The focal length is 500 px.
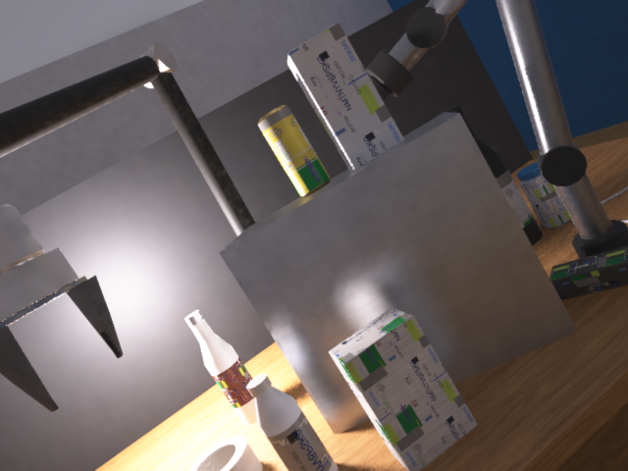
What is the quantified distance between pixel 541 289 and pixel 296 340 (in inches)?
12.99

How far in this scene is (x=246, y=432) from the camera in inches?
35.86

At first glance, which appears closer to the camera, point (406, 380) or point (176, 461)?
point (406, 380)

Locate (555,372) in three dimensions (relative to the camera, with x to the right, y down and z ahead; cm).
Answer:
(28.7, 16.3, 60.5)

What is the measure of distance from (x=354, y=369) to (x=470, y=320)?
0.203 meters

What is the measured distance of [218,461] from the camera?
79.6 centimetres

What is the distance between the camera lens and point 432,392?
1.893 feet

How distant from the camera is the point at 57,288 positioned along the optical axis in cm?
53.0

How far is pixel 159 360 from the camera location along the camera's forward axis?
1219 mm

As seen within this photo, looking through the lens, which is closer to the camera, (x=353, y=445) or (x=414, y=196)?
(x=414, y=196)

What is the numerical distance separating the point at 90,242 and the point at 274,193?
470mm

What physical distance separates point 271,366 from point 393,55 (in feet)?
2.377

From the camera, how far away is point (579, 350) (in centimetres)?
61.8

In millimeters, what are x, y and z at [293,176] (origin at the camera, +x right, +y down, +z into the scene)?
(-30, -88, 745)

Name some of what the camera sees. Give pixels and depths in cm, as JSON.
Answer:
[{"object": "bottle", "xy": [288, 429], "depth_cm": 62.4}, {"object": "jar", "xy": [543, 197], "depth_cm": 97.5}, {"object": "box", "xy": [596, 273], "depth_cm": 70.2}]

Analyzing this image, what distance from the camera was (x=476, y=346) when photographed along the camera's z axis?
26.70 inches

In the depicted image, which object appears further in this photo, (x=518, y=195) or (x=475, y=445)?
(x=518, y=195)

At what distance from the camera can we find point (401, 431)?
1.863ft
